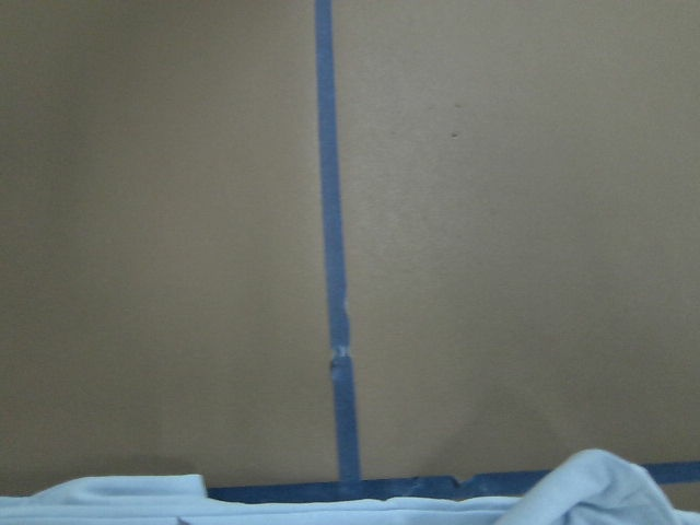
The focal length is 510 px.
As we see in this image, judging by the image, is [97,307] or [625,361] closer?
[97,307]

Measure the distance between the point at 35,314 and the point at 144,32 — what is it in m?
0.160

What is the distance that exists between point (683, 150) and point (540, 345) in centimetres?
17.7

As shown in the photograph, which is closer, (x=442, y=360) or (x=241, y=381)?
(x=241, y=381)

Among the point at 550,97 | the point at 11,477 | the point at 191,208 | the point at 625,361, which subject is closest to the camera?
the point at 11,477

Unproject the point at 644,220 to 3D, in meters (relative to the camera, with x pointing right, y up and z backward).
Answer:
(0.175, 0.027, -0.303)

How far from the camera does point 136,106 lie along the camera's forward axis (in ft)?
0.854

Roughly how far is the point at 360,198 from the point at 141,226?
4.30 inches

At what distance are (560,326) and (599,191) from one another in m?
0.091

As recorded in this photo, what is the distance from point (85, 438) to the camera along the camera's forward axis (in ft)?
0.680

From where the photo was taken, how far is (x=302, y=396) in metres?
0.230

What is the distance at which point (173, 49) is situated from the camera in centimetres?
27.6

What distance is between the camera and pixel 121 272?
0.761 feet

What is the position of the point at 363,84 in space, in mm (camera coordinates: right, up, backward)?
(8, 104, -294)

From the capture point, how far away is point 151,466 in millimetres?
209

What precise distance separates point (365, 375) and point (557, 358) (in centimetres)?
10.2

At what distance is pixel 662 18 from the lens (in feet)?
1.203

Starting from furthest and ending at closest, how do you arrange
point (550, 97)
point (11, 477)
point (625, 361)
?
point (550, 97), point (625, 361), point (11, 477)

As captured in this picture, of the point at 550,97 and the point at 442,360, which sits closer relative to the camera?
the point at 442,360

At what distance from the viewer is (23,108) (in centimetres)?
24.8

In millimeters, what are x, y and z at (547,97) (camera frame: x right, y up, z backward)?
(123, 105, -318)

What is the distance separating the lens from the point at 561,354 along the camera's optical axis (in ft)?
0.864

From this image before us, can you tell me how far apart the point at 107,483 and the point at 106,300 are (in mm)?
77
